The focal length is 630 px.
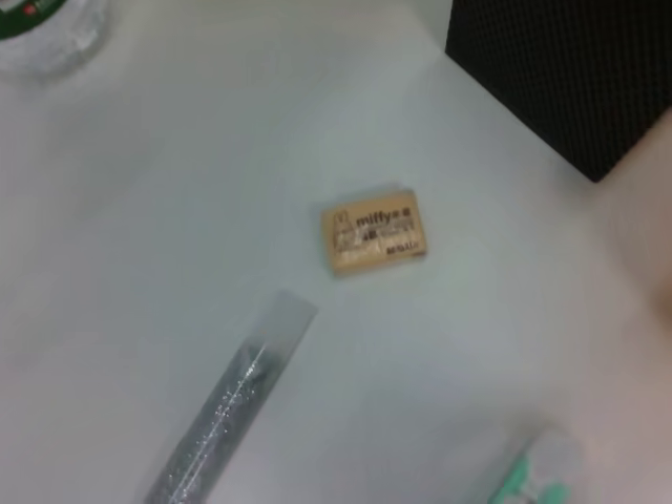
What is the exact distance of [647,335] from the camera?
0.647 feet

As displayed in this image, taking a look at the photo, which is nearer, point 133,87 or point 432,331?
point 432,331

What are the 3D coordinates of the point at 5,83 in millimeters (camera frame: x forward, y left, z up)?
(243, 128, 64)

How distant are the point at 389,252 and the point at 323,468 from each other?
0.07 metres

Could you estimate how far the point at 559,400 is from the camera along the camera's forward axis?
194 millimetres

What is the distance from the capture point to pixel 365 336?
203mm

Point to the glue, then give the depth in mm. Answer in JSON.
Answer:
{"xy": [227, 410], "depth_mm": 198}

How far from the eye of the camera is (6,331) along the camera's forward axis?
213 millimetres

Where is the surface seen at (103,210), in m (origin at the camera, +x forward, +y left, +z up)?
(0.224, 0.084, 0.015)

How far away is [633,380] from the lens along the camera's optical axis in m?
0.19

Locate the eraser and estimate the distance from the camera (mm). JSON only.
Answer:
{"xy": [375, 231], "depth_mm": 198}

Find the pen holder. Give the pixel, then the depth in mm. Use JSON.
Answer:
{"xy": [567, 63], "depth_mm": 176}

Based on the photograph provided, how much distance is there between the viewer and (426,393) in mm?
197

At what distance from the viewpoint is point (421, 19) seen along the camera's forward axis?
0.24 meters

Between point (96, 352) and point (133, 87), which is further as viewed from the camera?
point (133, 87)

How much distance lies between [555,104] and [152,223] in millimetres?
137

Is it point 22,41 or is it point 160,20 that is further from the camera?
point 160,20

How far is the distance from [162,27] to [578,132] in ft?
0.52

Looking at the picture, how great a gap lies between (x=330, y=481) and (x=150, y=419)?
0.06 m

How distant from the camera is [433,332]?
202mm
